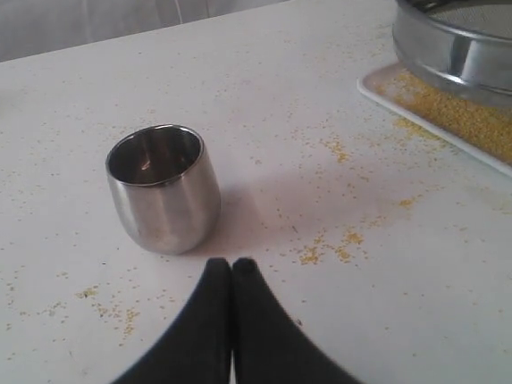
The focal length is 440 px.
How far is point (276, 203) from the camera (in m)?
0.346
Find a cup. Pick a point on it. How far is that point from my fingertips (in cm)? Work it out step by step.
Where the fingertips would meet: at (230, 290), depth ≈ 12.0 cm
Cup: at (163, 193), depth ≈ 27.1 cm
Ahead = object depth - fingertip depth = 27.1 - 12.0 = 15.1 cm
Right of the fingertips ≈ -3.9 cm
Down from the fingertips ≈ -2.0 cm
Straight-line distance = √(ahead² + right² + down²) = √(15.1² + (-3.9)² + (-2.0)²) = 15.7 cm
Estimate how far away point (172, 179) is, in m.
0.268
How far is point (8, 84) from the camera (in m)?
0.598
